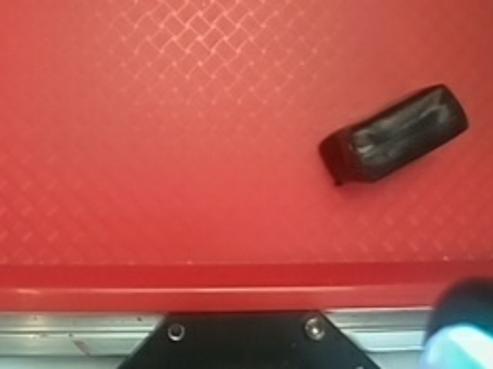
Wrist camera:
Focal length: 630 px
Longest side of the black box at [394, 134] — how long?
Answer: 6.1 centimetres
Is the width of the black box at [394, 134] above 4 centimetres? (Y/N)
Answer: N
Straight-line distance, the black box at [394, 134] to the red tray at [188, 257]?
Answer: 10.4 centimetres
